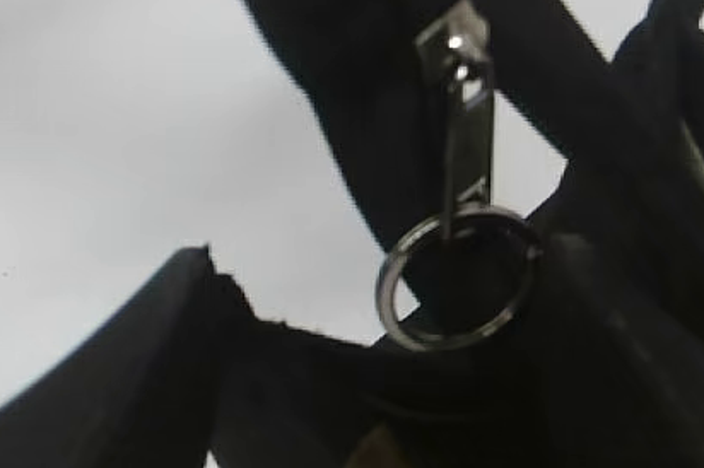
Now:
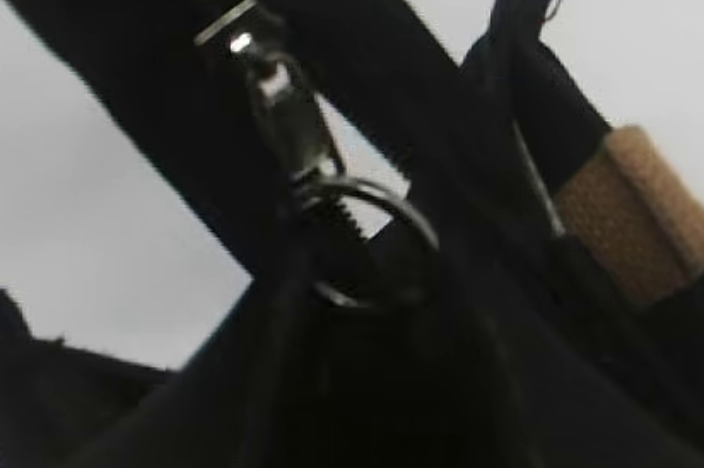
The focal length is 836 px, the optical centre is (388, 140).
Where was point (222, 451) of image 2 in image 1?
on the gripper
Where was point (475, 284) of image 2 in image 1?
on the gripper
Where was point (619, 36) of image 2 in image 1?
out of view
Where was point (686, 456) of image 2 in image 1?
on the gripper
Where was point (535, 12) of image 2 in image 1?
out of view
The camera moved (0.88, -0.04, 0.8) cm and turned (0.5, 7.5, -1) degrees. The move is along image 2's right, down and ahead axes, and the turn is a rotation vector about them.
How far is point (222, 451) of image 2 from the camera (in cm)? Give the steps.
In image 1: it moves with the camera, so can't triangulate
Depth ≈ 7.1 cm
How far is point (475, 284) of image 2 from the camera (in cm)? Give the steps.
In image 1: it moves with the camera, so can't triangulate
Depth ≈ 10.2 cm
